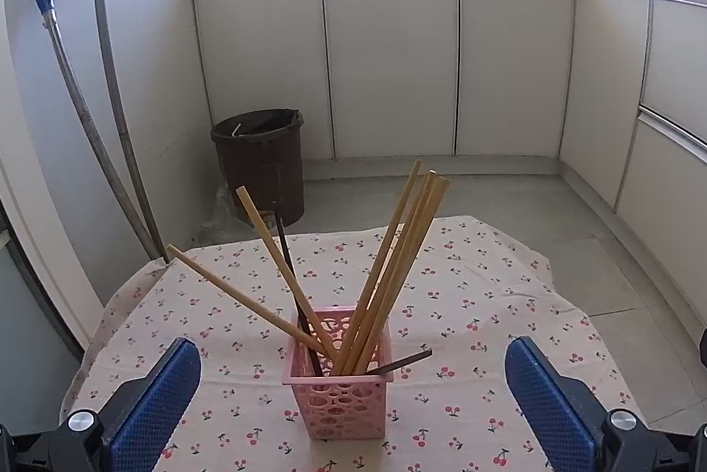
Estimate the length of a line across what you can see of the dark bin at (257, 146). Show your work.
Physical size ~ 22.2 cm
Edge pixels: (221, 167), (301, 166)
Apparent size = sqrt((301 - 221)**2 + (167 - 166)**2) = 80 px
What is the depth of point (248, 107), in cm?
112.4
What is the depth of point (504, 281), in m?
0.451
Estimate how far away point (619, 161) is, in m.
0.851
